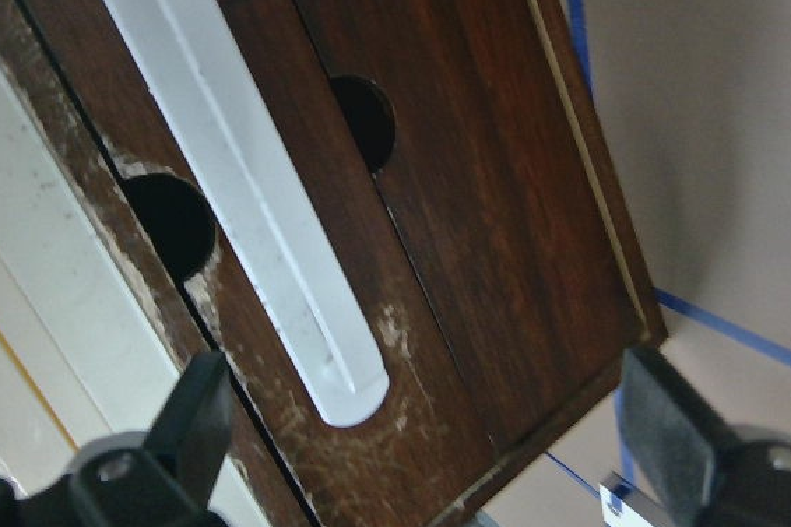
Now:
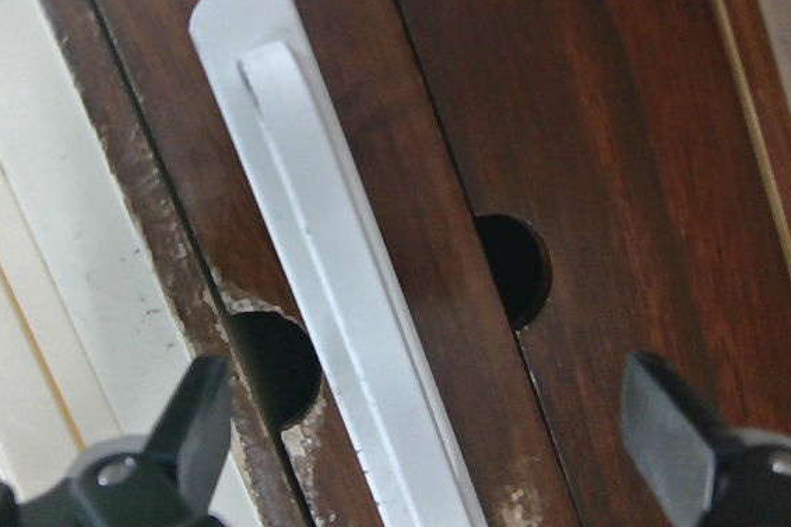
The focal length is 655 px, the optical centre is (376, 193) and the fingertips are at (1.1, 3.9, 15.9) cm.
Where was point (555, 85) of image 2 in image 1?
out of view
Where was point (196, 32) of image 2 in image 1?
out of view
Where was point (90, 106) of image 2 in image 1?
out of view
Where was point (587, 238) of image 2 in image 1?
[419, 92]
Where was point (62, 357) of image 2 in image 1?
out of view
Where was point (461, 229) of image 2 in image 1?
[320, 89]
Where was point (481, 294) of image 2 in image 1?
[343, 144]
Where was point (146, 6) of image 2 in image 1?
out of view
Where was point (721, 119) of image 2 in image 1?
out of view
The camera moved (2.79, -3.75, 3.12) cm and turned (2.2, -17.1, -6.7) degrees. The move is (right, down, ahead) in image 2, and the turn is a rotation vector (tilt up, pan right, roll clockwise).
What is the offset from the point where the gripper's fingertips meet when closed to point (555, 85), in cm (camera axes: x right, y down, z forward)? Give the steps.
Match in image 1: out of view, so can't triangulate
Estimated depth ≈ 20.2 cm
Right of the camera = (x - centre x) · depth / focal length = (555 - 376) · 20.2 / 655 = 5.5 cm
Down from the camera = (y - centre y) · depth / focal length = (85 - 193) · 20.2 / 655 = -3.3 cm
From the fingertips = (right, down, depth) - fingertips = (5.5, -3.3, 20.2) - (1.1, 3.9, 15.9) = (4.4, -7.2, 4.3) cm
Between the fingers? no
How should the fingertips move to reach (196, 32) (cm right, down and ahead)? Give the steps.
Match in image 1: out of view, so can't triangulate
Estimated depth ≈ 17.8 cm
Right of the camera = (x - centre x) · depth / focal length = (196 - 376) · 17.8 / 655 = -4.9 cm
Down from the camera = (y - centre y) · depth / focal length = (32 - 193) · 17.8 / 655 = -4.4 cm
From the fingertips = (right, down, depth) - fingertips = (-4.9, -4.4, 17.8) - (1.1, 3.9, 15.9) = (-6.0, -8.3, 1.9) cm
Between the fingers? no
